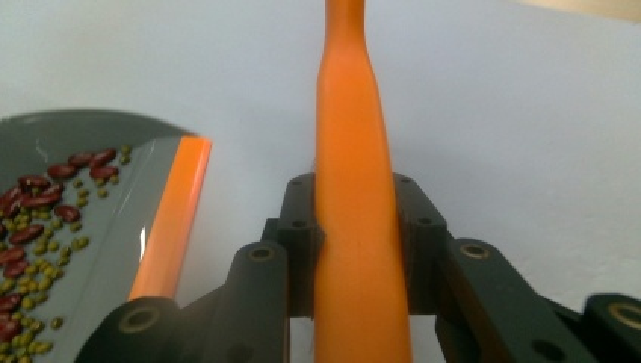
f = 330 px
* **distance from camera to the orange brush handle at pixel (356, 227):** 9 cm
* **depth to the dustpan at pixel (106, 220):** 17 cm
* **lens-to-surface at (88, 141) distance:** 20 cm
* **nearer the camera, the surface at (64, 214) or the surface at (487, 100):** The surface at (64, 214)
* **excess range of the surface at (40, 43) relative to the surface at (463, 76):** 5 cm
* **the surface at (463, 76) distance from the dustpan at pixel (106, 220):** 24 cm
* **point-to-point distance the orange brush handle at pixel (356, 227)–the surface at (40, 43):** 33 cm
